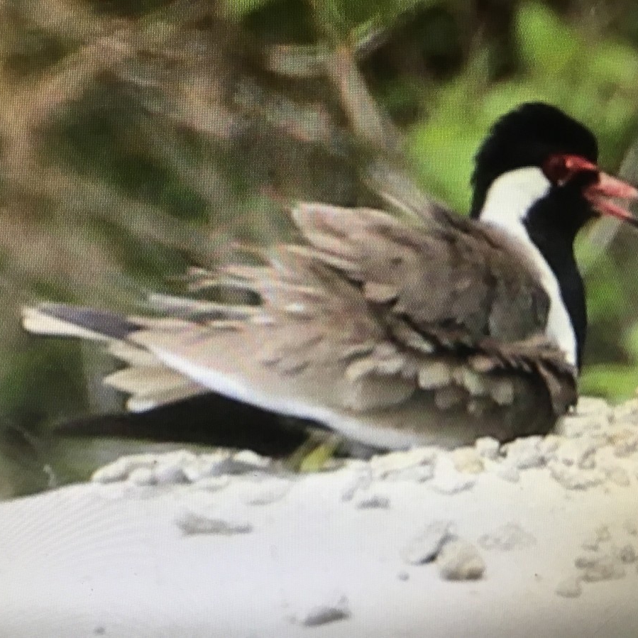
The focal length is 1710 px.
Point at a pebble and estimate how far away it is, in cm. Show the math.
Position in the image: (209, 524)
Endpoints: (174, 520), (251, 528)
Apparent size = √((251 - 174)² + (528 - 520)²) = 77 px
Physical size ≈ 3.3 cm
Distance = focal length × physical size / apparent size = 1710 × 3.3 / 77 = 73.3 cm
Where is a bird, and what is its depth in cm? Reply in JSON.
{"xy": [380, 314], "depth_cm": 74.4}
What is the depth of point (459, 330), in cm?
74.4
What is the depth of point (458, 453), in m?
0.742
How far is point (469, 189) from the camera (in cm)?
74.8
